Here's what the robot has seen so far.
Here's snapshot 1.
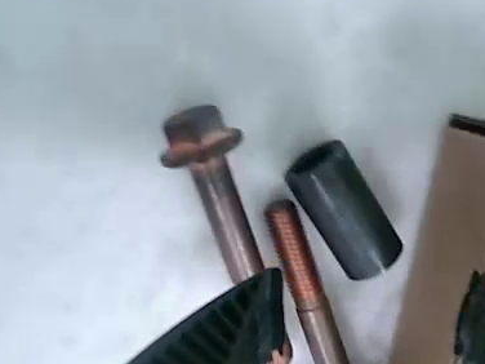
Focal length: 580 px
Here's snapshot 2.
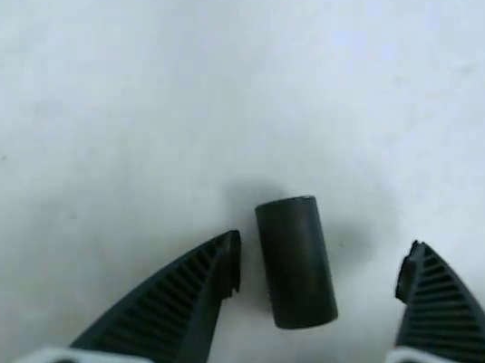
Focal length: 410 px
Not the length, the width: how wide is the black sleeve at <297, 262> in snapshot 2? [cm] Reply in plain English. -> It's about 2.2 cm across.
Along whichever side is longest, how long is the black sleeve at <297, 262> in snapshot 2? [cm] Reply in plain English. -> 4.2 cm, roughly.
